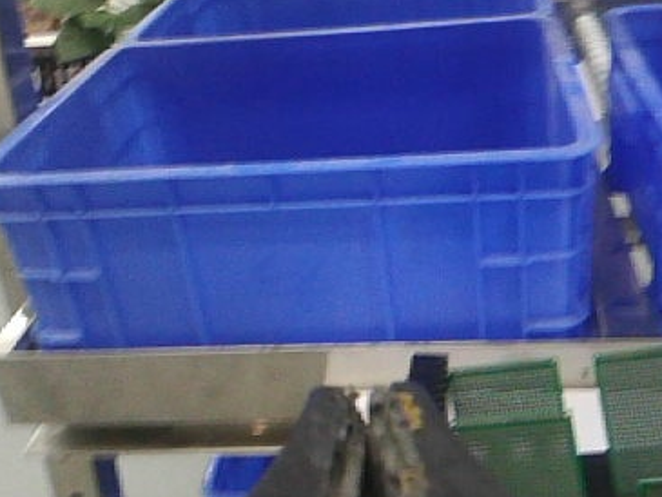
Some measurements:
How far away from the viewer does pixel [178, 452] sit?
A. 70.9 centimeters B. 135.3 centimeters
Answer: A.
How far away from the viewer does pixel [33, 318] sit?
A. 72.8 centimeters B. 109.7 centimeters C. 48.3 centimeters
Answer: A.
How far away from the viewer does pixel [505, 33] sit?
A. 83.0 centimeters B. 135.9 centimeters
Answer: A.
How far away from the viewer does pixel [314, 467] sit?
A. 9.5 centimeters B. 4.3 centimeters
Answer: A.
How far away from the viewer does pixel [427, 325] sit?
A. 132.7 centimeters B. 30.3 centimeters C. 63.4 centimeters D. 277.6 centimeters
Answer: C.
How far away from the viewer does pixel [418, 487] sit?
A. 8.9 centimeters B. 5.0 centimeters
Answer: A.
